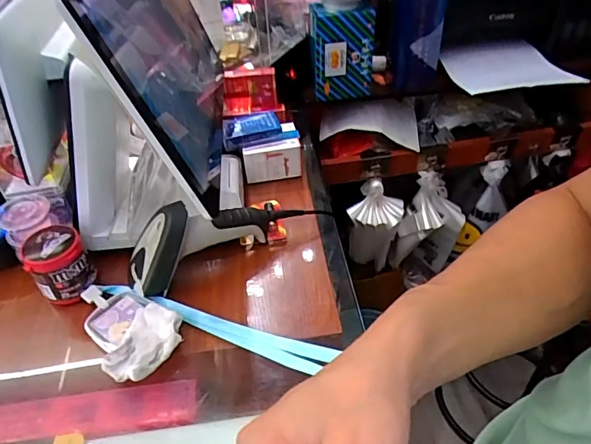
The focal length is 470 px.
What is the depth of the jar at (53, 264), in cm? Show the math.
Endpoints: (41, 229), (75, 302)
Physical size ≈ 9.7 cm
Size in pixels = √((75 − 41)² + (302 − 229)²) = 81 px
Distance = focal length × physical size ÷ size in pixels = 470 × 9.7 ÷ 81 = 56.3 cm
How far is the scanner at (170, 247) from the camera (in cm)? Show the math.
Endpoints: (130, 284), (268, 211)
Physical size ≈ 19.3 cm
Size in pixels = √((268 − 130)² + (284 − 211)²) = 156 px
Distance = focal length × physical size ÷ size in pixels = 470 × 19.3 ÷ 156 = 58.1 cm
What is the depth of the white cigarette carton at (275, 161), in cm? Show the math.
Endpoints: (244, 165), (301, 156)
Physical size ≈ 9.1 cm
Size in pixels = √((301 − 244)² + (165 − 156)²) = 58 px
Distance = focal length × physical size ÷ size in pixels = 470 × 9.1 ÷ 58 = 73.7 cm
